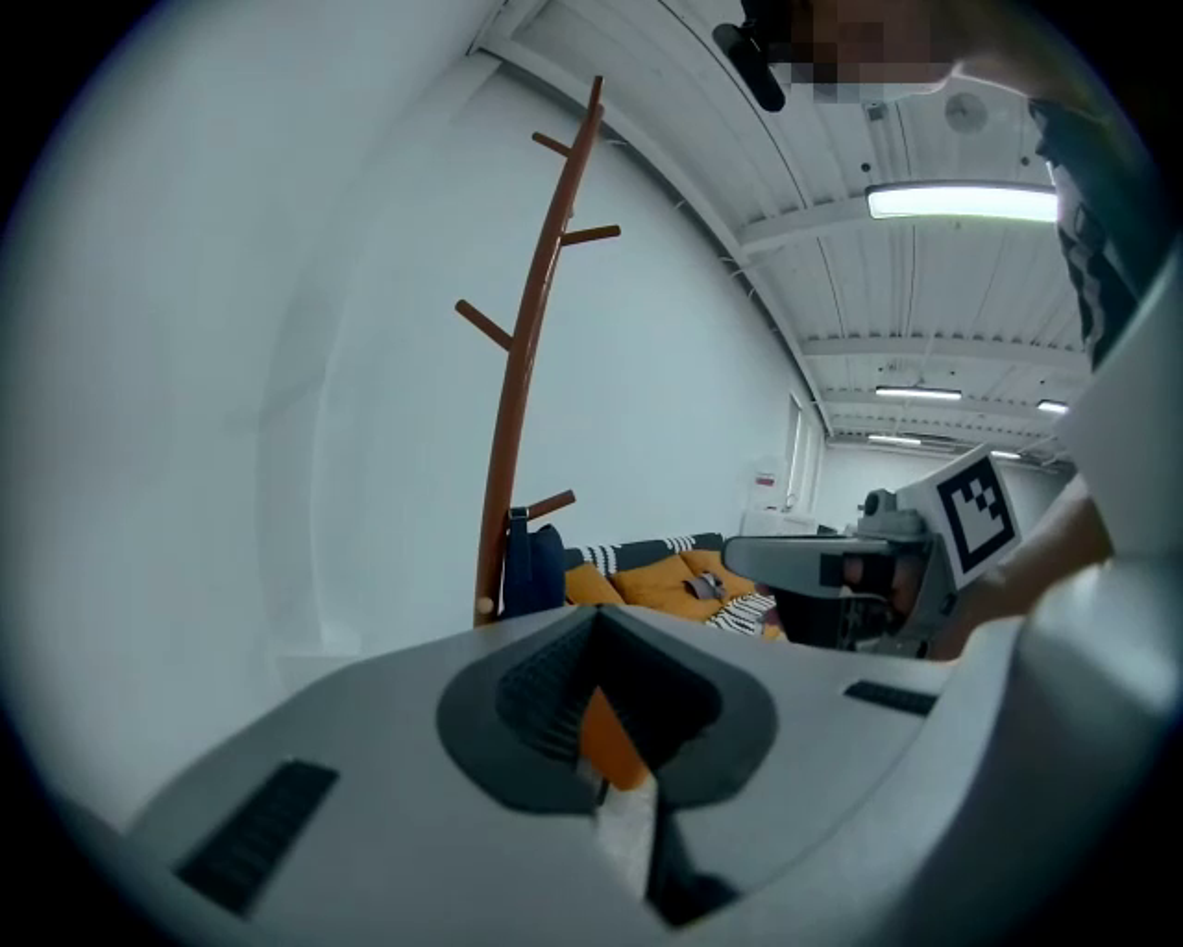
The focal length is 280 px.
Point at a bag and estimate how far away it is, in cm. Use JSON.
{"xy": [531, 587], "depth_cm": 28.8}
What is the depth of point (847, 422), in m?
3.87
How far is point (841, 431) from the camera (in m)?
4.09
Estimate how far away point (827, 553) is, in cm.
13.0
